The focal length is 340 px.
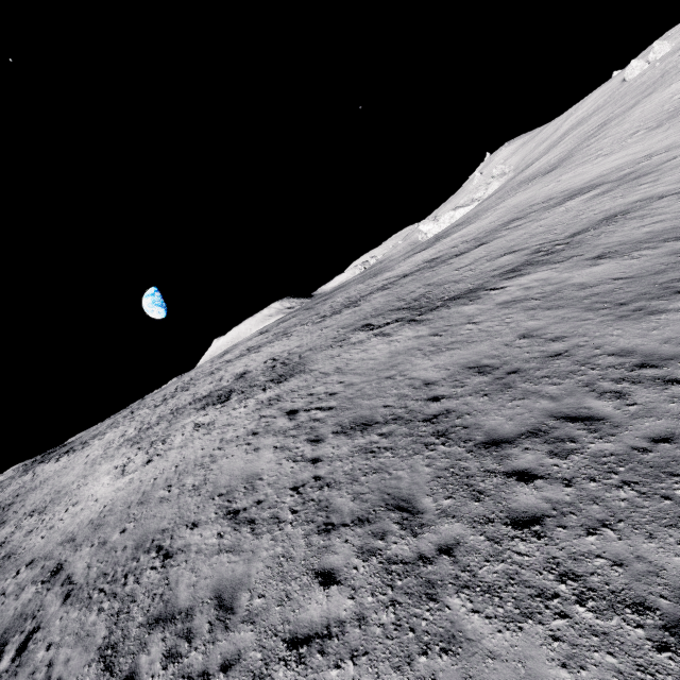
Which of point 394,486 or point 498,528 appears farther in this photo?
point 394,486

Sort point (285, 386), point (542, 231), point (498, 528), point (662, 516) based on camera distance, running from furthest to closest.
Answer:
1. point (542, 231)
2. point (285, 386)
3. point (498, 528)
4. point (662, 516)

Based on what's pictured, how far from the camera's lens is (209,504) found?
11.0 m

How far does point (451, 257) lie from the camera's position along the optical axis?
107ft

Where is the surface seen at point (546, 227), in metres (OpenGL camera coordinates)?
(15.13, 8.21, -24.89)

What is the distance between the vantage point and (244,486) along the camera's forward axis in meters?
11.0

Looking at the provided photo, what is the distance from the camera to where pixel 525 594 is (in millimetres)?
4625

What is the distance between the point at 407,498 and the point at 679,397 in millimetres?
5565

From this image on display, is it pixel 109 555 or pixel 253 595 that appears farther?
pixel 109 555

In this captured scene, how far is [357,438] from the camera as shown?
1039 cm

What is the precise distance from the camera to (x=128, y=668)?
6570mm

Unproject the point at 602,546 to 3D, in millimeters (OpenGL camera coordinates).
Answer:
(3662, -2878, -4734)

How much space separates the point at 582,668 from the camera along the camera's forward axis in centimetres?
373

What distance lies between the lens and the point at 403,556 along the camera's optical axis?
5.99m

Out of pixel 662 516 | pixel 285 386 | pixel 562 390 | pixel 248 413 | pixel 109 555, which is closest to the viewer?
pixel 662 516

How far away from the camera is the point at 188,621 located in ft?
22.8

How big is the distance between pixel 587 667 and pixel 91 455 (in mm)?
46450

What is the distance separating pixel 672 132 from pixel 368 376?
126 ft

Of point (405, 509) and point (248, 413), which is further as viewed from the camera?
point (248, 413)

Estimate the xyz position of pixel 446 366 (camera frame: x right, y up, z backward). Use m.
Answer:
(3.83, -0.93, -12.19)

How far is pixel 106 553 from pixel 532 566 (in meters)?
13.2

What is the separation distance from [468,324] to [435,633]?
478 inches

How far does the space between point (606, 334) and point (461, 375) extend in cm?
405
